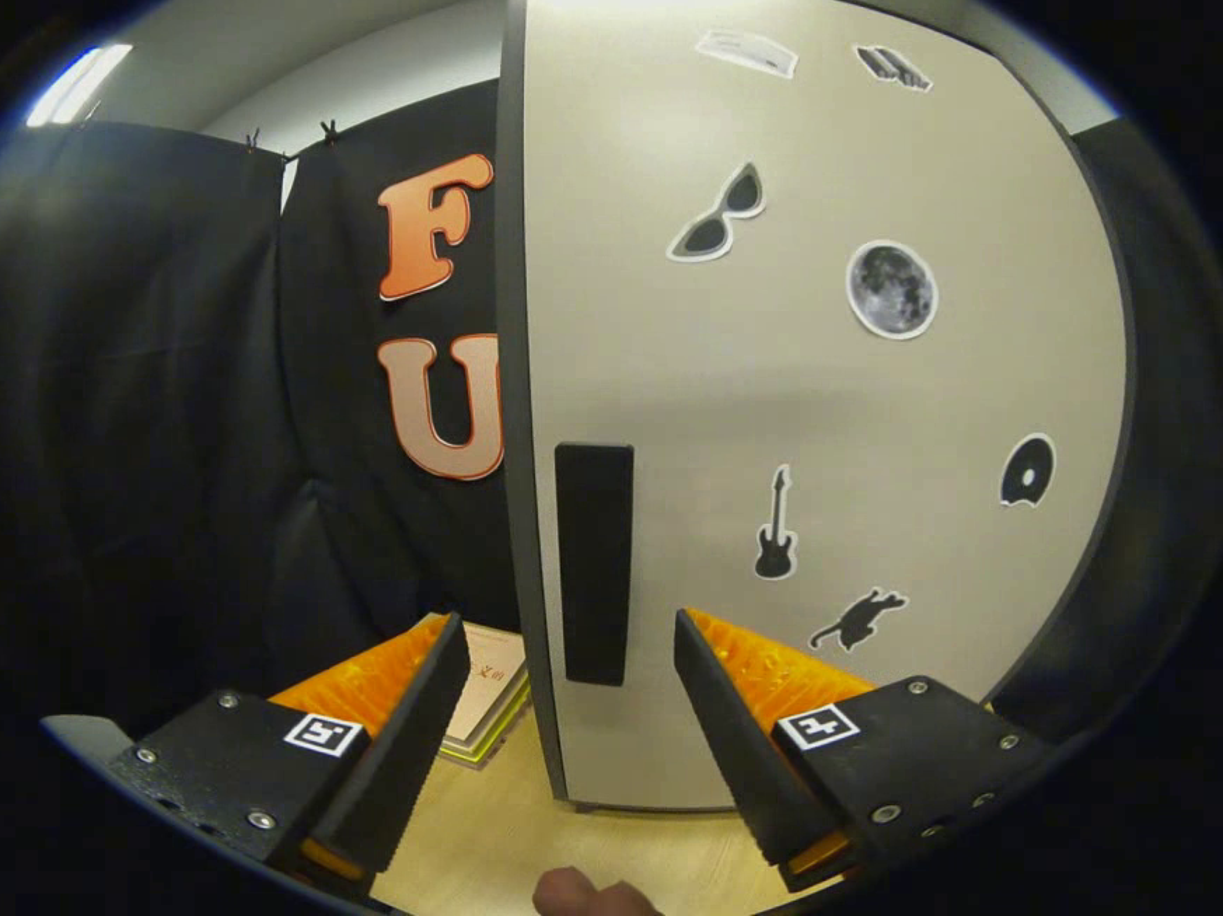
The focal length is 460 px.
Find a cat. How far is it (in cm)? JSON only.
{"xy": [859, 618], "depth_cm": 17.1}
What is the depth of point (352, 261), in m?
0.81
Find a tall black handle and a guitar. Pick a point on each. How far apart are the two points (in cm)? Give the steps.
Tall black handle: at (593, 563), depth ≈ 18.7 cm
Guitar: at (774, 528), depth ≈ 17.5 cm
Gap in the image plane ≈ 7.8 cm
Depth gap = 18.7 - 17.5 = 1.2 cm
Total distance = √(gap in the image plane² + depth gap²) = √(7.8² + 1.2²) = 7.9 cm
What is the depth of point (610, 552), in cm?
18.4
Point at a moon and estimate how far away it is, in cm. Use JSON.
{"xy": [891, 289], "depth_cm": 13.9}
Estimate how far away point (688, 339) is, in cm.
16.8
